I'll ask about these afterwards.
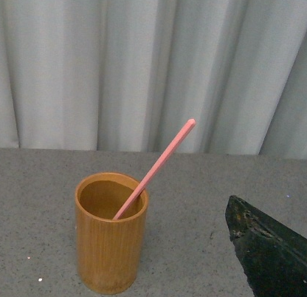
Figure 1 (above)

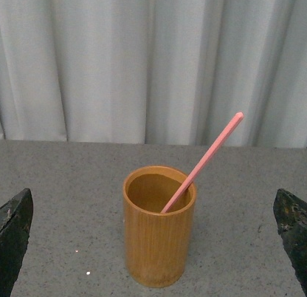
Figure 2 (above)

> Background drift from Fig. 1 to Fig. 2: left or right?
right
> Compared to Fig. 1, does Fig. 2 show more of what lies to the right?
no
